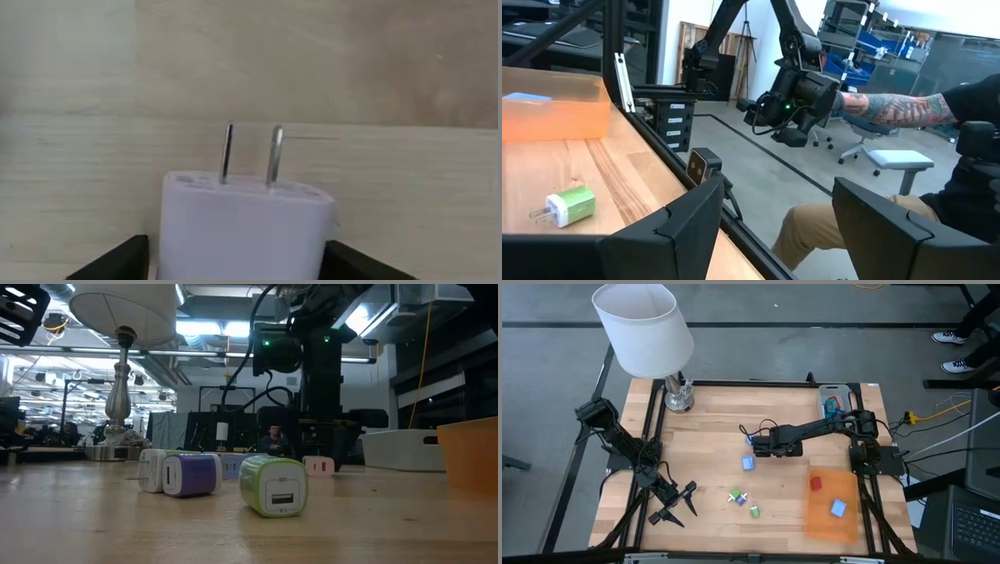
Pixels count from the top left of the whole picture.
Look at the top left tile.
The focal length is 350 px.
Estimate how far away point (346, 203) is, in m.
0.108
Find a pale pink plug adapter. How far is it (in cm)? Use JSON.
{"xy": [241, 263], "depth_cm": 8.5}
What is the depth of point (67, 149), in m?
0.104
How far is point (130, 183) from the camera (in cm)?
10.6
